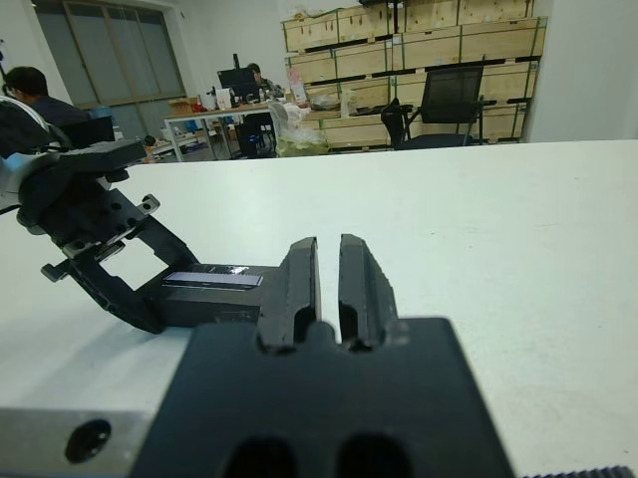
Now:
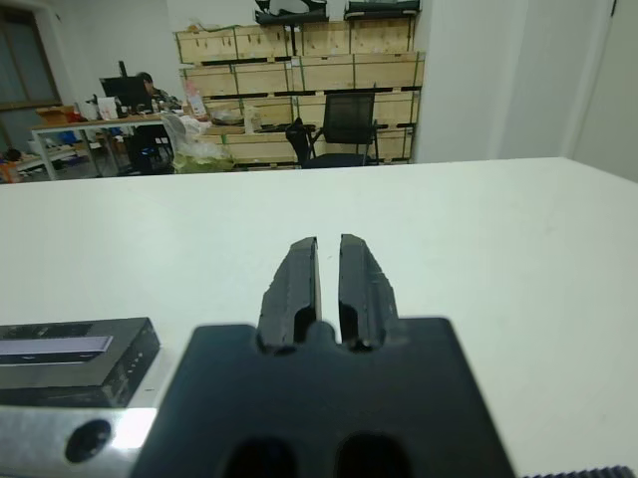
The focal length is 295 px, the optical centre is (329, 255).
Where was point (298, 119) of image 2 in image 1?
[395, 99]
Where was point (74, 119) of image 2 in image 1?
[197, 110]
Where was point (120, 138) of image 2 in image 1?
[231, 127]
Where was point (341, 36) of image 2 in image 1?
[448, 7]
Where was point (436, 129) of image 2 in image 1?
[556, 105]
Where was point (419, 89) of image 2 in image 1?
[537, 58]
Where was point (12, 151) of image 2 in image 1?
[148, 138]
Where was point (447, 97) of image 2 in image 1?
[572, 66]
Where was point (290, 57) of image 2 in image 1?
[391, 35]
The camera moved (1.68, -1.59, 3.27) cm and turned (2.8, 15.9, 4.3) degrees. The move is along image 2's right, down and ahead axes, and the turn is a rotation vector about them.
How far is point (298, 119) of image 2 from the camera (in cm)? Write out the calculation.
In image 1: (395, 99)
Lens distortion: small
Without the rotation = (395, 99) rotated by (-2.8, -15.9, -4.3) degrees = (301, 118)
Shift in x = 301 - 298 = 3 px, too small to triangulate
Depth ≈ 261.6 cm
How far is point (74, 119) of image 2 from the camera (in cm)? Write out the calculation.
In image 1: (197, 110)
Lens distortion: small
Without the rotation = (197, 110) rotated by (-2.8, -15.9, -4.3) degrees = (74, 117)
Shift in y = 117 - 119 = -2 px, too small to triangulate
Depth ≈ 309.0 cm
